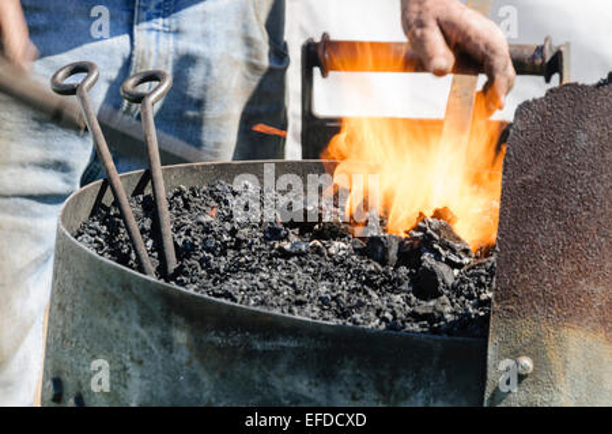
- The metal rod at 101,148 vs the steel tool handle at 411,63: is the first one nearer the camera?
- yes
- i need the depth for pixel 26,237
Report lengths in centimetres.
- 134.7 centimetres
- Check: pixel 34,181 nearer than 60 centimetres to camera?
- no
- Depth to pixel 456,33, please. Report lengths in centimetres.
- 111.9 centimetres
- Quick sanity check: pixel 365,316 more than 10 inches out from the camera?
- yes
